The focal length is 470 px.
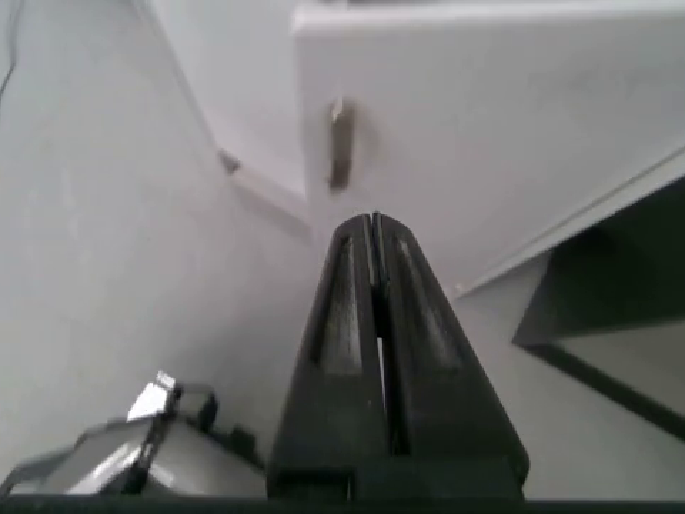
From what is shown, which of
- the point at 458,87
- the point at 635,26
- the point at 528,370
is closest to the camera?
the point at 635,26

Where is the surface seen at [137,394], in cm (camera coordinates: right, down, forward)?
(-44.2, 29.7, 99.5)

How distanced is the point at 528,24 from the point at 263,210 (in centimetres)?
81.6

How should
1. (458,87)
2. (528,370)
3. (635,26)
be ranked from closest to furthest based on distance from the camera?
(635,26)
(458,87)
(528,370)

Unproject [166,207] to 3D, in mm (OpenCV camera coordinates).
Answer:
(-401, -113, 1049)

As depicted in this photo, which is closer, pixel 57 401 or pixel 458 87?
pixel 458 87

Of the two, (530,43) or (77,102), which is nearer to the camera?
(530,43)

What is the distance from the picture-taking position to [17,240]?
1054 millimetres

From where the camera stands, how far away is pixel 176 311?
1.016m

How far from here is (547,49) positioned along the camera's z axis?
283mm

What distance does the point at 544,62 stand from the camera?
0.294m

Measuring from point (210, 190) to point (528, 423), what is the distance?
0.847 m

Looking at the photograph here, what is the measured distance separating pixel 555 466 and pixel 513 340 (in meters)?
0.260

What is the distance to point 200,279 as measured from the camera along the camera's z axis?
1024 mm

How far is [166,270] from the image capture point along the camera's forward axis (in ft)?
3.382

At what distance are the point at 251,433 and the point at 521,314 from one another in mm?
623

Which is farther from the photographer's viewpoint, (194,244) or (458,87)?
(194,244)

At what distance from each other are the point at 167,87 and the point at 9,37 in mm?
448

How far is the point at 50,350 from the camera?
1.011 meters

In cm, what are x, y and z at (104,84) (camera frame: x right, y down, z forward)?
(-58.0, -42.1, 111.8)

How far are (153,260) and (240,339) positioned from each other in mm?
266

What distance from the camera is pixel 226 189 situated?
1.045m

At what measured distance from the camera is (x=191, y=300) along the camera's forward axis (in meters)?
1.019
